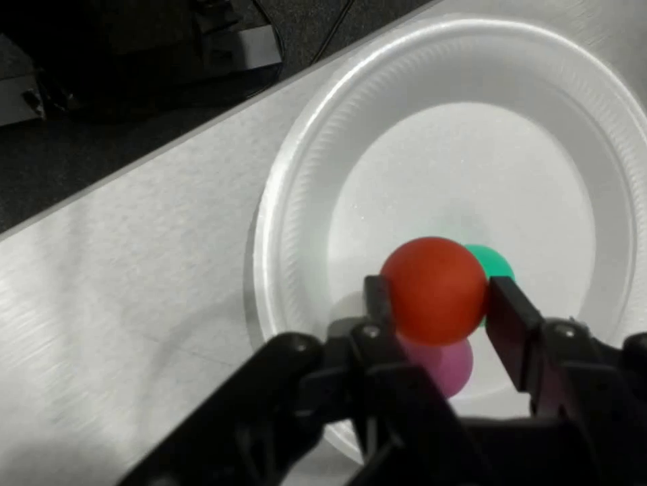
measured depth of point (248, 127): 22.8 cm
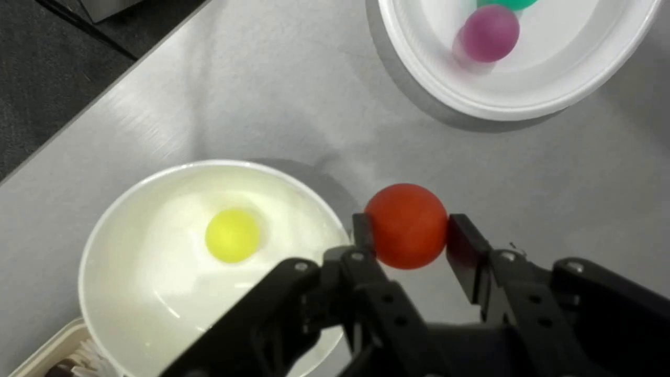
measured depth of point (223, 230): 27.5 cm
